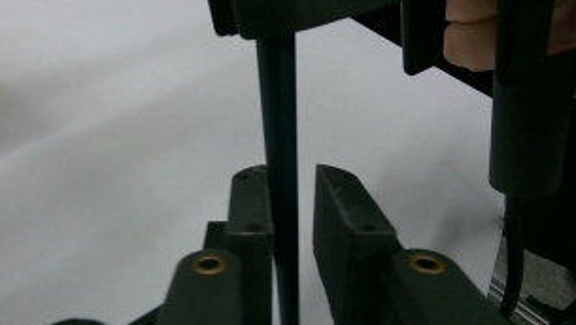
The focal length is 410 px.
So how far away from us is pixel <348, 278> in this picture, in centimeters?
7.7 cm from the camera.
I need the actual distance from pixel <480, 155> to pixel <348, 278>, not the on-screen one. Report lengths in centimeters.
It's about 33.7 cm.
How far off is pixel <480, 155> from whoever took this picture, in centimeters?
It's roughly 37.4 cm from the lens.
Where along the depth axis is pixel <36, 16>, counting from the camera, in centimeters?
28.5 cm, roughly.
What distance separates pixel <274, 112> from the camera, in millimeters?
The camera is 84 mm from pixel <274, 112>.
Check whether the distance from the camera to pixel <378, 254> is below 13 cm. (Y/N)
Y
